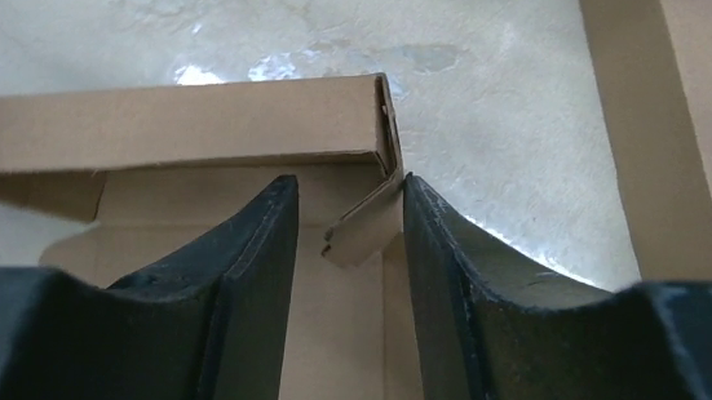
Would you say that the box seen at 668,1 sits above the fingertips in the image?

Yes.

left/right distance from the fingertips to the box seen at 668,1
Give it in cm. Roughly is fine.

Probably 11cm to the right.

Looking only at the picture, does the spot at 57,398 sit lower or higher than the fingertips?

The spot at 57,398 is lower in the picture.

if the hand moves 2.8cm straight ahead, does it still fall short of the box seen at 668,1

Yes

